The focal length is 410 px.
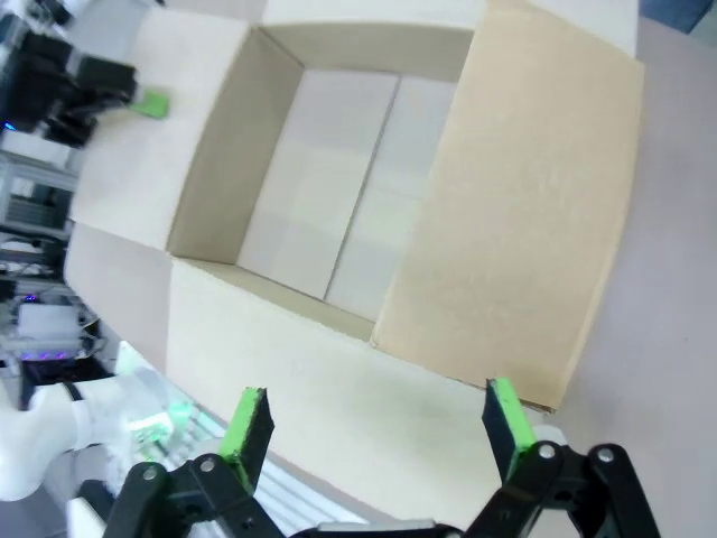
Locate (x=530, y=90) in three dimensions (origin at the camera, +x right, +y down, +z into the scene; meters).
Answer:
(0.100, -0.110, 0.203)

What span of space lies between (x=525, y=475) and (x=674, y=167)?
0.337 m

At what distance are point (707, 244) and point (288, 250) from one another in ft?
1.344

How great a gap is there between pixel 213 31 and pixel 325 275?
274 mm

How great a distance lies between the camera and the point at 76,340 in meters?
1.852

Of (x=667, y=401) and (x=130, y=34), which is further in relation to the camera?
(x=130, y=34)

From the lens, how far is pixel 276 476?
1.453 ft

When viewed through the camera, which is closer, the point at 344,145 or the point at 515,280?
the point at 515,280

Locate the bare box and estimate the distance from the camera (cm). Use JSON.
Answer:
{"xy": [219, 147], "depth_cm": 36.1}

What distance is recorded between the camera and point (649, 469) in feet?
0.867

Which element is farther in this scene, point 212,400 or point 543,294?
point 212,400

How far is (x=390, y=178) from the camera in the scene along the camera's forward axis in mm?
378

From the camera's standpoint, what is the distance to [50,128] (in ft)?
0.939

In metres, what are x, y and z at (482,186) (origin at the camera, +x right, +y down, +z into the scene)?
(0.067, -0.050, 0.211)

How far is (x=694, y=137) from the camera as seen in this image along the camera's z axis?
26.1 centimetres

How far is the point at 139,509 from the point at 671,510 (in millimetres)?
418

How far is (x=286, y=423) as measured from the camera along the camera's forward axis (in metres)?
0.310

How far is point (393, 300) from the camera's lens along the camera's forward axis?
21.9cm
